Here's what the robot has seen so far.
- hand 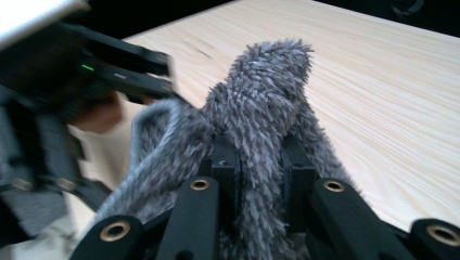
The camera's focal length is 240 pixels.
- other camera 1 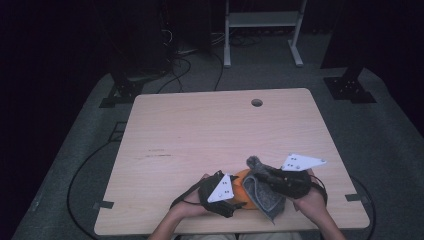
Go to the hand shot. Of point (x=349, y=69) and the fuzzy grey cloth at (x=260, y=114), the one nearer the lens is the fuzzy grey cloth at (x=260, y=114).
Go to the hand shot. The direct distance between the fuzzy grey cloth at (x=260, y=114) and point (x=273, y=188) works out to 1.0 inches.
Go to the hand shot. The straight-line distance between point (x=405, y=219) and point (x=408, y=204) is 0.6 inches.
